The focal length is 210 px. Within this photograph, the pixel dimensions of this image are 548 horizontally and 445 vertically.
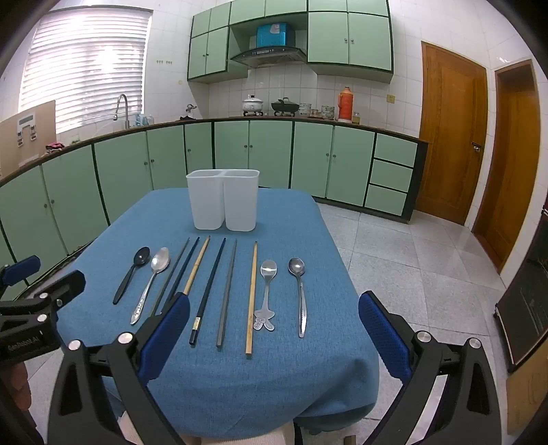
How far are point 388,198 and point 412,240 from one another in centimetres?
42.4

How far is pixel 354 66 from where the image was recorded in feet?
4.22

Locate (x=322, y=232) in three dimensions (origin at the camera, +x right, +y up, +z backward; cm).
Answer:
(10.6, 0.2, -45.4)

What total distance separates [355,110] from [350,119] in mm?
478

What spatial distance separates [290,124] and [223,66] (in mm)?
1117

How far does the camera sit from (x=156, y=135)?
1.41 meters

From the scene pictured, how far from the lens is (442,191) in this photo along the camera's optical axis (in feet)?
5.82

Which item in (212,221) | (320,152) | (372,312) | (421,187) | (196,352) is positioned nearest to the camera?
(372,312)

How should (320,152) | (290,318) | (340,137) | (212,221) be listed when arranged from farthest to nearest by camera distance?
(320,152) > (340,137) > (212,221) > (290,318)

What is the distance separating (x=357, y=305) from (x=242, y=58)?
7.833 feet

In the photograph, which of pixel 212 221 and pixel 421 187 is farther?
pixel 421 187

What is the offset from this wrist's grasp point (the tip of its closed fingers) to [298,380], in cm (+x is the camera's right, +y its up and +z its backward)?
(2.6, -12.3, -5.8)

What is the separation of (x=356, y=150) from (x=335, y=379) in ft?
5.70

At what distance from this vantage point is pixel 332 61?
132.9cm

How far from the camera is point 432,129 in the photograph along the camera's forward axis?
1.54 meters

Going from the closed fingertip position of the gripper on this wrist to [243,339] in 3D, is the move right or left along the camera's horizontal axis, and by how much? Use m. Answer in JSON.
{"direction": "left", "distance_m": 0.038}

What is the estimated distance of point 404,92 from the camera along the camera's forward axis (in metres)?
1.49

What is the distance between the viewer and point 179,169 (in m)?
1.79

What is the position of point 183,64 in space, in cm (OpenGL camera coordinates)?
(-111.6, 208.7, -179.4)

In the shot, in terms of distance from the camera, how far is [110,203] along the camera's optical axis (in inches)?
47.85

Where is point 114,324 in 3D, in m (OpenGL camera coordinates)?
(-0.225, -0.128, -0.211)

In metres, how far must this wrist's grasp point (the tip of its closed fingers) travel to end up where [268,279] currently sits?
0.20

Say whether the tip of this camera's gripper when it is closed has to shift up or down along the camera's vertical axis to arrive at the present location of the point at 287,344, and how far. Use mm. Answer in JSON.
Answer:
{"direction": "down", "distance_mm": 95}

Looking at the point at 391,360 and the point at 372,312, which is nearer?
the point at 391,360

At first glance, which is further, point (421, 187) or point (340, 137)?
point (421, 187)

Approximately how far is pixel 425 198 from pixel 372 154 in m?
1.02

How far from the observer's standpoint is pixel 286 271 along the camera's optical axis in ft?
1.12
